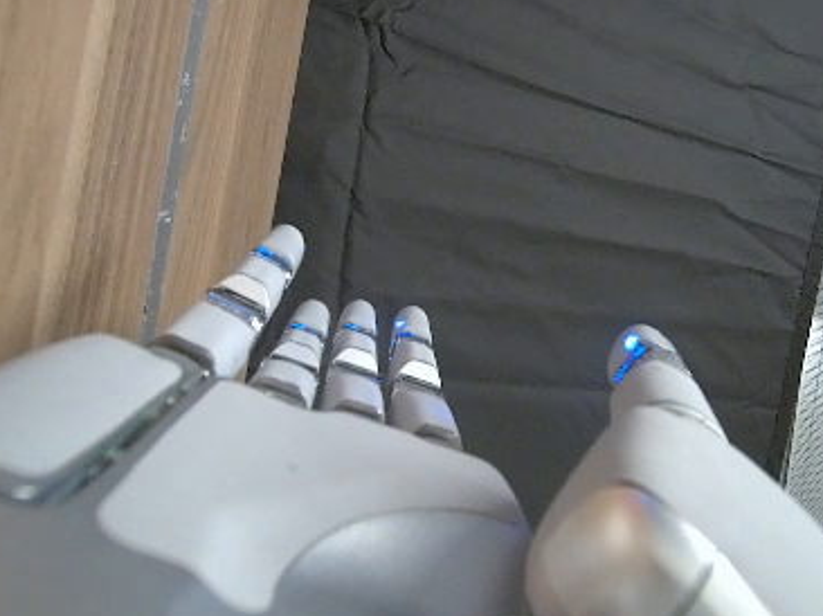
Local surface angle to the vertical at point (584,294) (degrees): 8
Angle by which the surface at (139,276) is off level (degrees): 0
